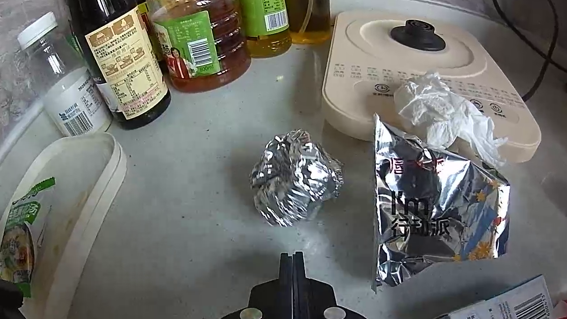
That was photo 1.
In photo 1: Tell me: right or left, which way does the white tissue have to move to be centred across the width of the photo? Left
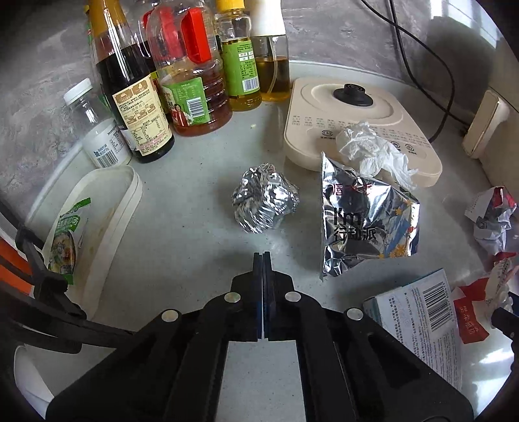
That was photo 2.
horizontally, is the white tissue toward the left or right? Right
